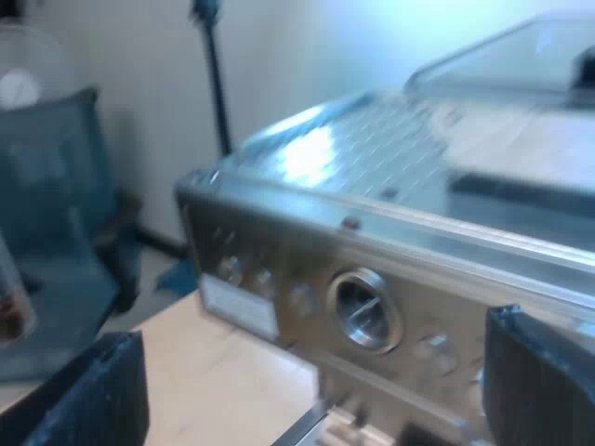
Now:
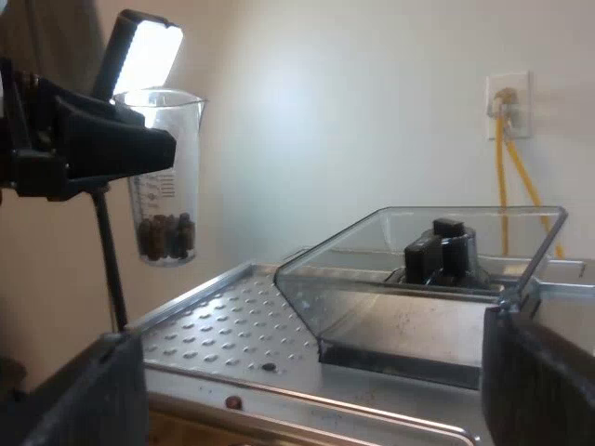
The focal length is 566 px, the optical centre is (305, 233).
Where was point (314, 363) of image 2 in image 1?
[441, 192]
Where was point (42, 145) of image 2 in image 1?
out of view
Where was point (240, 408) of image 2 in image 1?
[358, 228]
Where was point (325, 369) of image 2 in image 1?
[454, 199]
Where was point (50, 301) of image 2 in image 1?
[162, 138]
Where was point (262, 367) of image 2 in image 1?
[382, 193]
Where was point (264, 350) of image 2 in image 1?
[384, 177]
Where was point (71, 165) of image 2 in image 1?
out of view
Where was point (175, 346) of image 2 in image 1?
[286, 167]
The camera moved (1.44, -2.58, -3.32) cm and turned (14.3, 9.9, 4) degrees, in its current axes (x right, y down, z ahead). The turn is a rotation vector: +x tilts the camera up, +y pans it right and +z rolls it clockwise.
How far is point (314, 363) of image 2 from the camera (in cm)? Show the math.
In image 1: (441, 192)
Lens distortion: small
Without the rotation = (441, 192) rotated by (-14.3, -9.9, -4) degrees = (343, 328)
Parallax in y = 328 − 363 = -35 px
Pixels from centre = 328 − 233 = 95 px
Depth = (focal length × move down − pixels from centre × move ahead) / parallax = (566 × (-2.58) − 95 × (-3.32)) / (-35) = (-1460.28 − (-315.4)) / (-35) = -1144.88 / (-35) = 32.7 cm
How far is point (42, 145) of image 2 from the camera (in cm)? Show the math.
In image 1: out of view, so can't triangulate
Depth ≈ 29.4 cm
